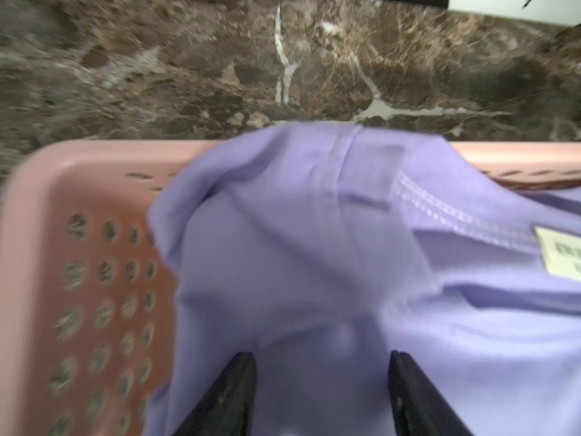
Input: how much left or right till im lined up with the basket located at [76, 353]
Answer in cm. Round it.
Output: Left 8 centimeters.
